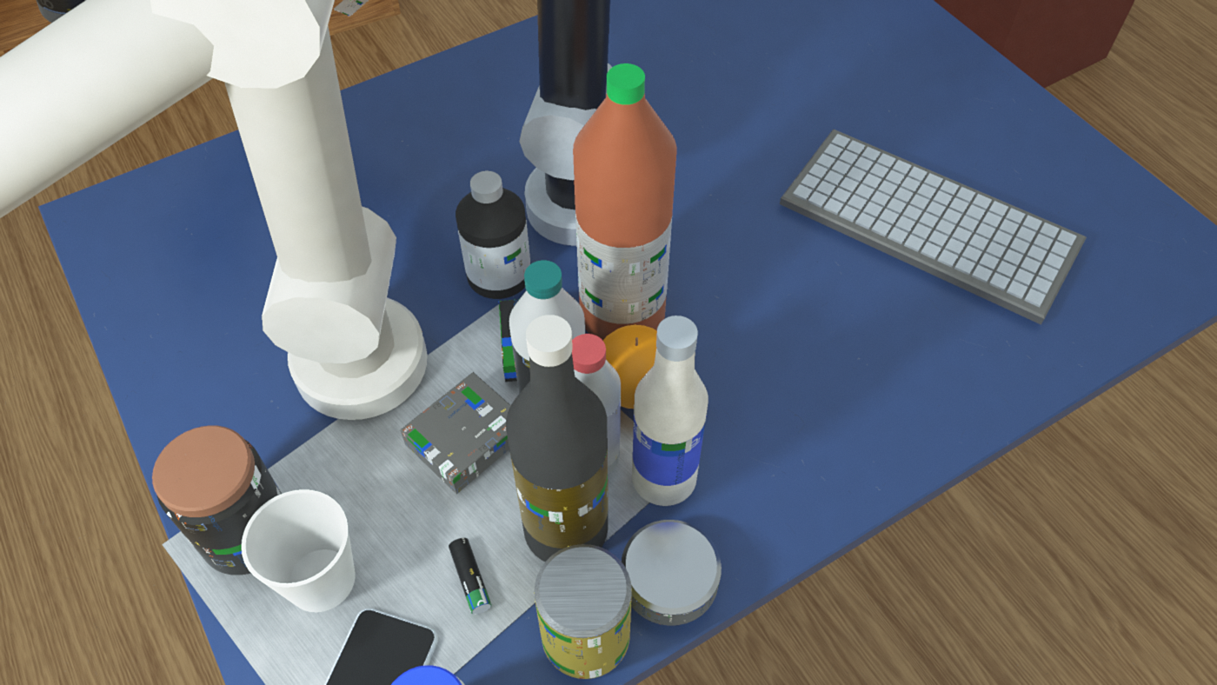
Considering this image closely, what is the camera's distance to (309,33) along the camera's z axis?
0.618 m

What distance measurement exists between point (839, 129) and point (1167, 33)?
5.837 feet

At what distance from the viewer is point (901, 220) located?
110.5 centimetres

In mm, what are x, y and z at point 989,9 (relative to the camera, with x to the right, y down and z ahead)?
(800, -697, 2145)

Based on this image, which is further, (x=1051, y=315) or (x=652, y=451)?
(x=1051, y=315)

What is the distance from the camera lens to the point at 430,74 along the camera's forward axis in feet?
4.154

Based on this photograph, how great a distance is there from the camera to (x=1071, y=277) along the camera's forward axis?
108.1cm

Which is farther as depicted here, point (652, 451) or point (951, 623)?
point (951, 623)

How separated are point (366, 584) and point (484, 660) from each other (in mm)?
125

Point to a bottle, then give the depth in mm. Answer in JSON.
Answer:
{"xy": [669, 417], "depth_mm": 809}

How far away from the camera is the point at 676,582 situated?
853 millimetres

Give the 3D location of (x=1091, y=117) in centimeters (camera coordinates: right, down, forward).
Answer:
(110.7, -51.5, 234.4)

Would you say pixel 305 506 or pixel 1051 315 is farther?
pixel 1051 315

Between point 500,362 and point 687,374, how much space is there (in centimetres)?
29.2

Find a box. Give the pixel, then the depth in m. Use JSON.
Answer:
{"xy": [461, 432], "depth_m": 0.940}

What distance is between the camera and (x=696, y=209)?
113.7cm

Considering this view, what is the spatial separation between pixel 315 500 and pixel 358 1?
2023 millimetres

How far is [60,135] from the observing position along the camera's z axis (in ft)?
2.052

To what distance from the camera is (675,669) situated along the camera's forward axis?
64.15 inches
